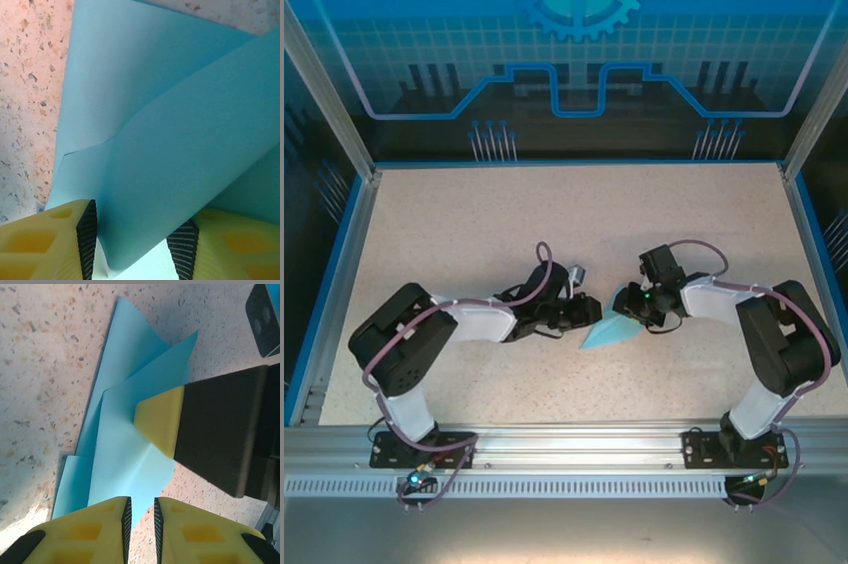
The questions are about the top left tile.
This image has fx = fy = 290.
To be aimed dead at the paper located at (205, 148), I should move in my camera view up.
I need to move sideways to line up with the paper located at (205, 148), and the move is 0.016 metres right.
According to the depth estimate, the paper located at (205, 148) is 0.069 metres from the camera.
